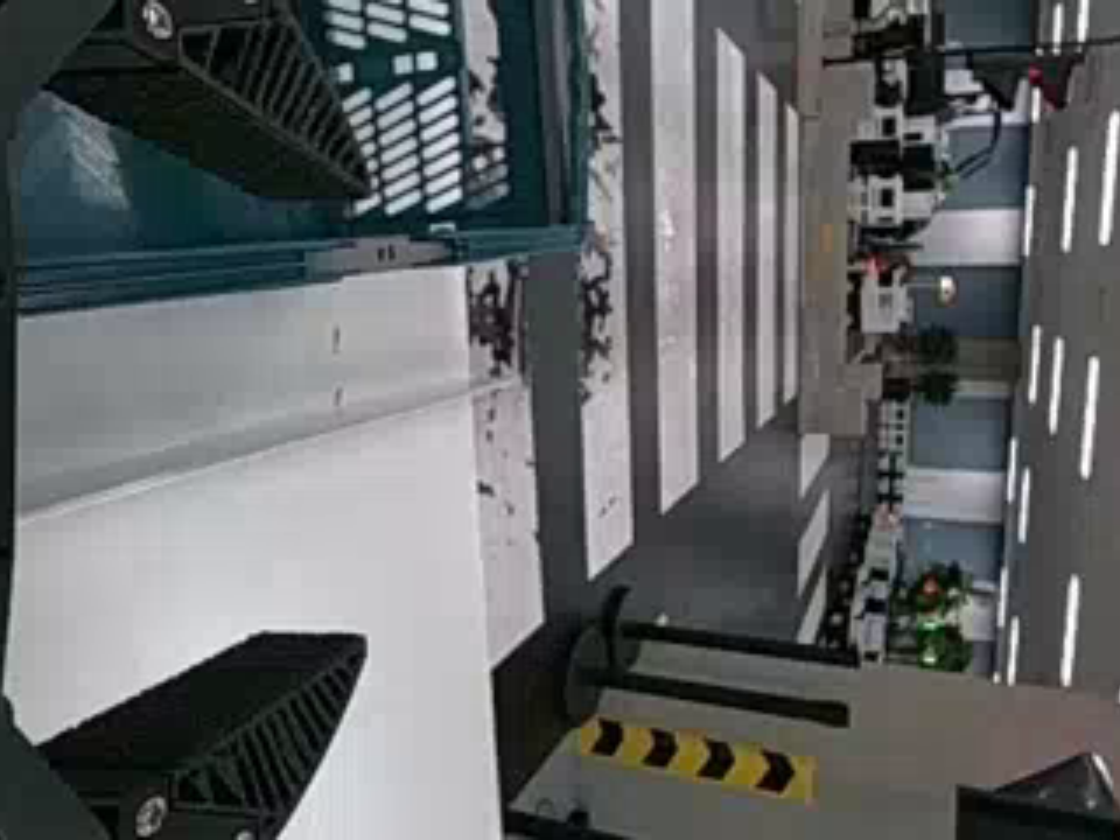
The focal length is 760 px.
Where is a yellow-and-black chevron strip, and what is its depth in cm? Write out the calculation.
Location: (691, 757)
Edge pixels: (583, 734), (812, 782)
Span in pixels = √((812 − 583)² + (782 − 734)²) = 234 px
True span ≈ 76.7 cm
Depth = focal length × true span ÷ span in pixels = 760 × 76.7 ÷ 234 = 249.1 cm
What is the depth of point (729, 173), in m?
4.119
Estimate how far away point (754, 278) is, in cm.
477.6
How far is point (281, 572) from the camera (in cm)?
41.6
